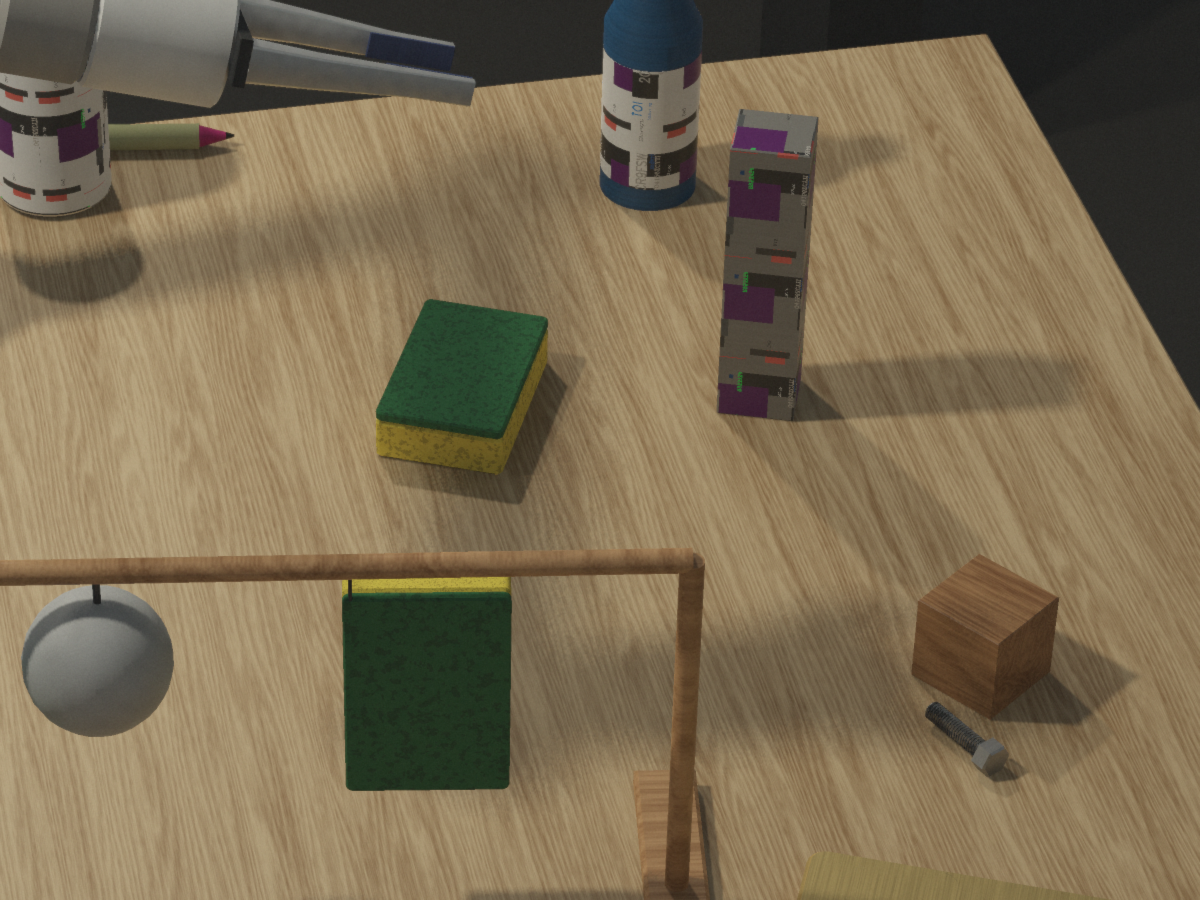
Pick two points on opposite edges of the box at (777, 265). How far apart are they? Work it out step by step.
True span ~ 4.4 cm
Opposite edges: (724, 262), (808, 267)
Span in the image = sqrt((808 - 724)**2 + (267 - 262)**2) = 84 px
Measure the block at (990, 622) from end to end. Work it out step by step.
True span ~ 6.9 cm
Opposite edges: (949, 696), (1018, 575)
Span in the image = sqrt((1018 - 949)**2 + (696 - 575)**2) = 139 px
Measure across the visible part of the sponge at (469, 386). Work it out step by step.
True span ~ 7.7 cm
Opposite edges: (392, 374), (532, 397)
Span in the image = sqrt((532 - 392)**2 + (397 - 374)**2) = 142 px
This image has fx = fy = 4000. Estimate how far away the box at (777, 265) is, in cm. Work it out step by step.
Depth = focal length * true span / span in the image = 4000 * 4.4 / 84 = 209.5 cm
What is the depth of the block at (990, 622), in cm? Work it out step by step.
Depth = focal length * true span / span in the image = 4000 * 6.9 / 139 = 198.6 cm
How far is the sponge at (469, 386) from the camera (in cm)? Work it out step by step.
Depth = focal length * true span / span in the image = 4000 * 7.7 / 142 = 216.9 cm
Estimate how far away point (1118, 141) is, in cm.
389.5
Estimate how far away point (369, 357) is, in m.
2.205
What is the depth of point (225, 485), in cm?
211.3
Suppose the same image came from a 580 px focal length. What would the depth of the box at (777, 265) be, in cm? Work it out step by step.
Depth = focal length * true span / span in the image = 580 * 4.4 / 84 = 30.4 cm
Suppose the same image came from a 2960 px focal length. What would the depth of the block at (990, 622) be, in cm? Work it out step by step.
Depth = focal length * true span / span in the image = 2960 * 6.9 / 139 = 146.9 cm
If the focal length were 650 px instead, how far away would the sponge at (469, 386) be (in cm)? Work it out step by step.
Depth = focal length * true span / span in the image = 650 * 7.7 / 142 = 35.2 cm
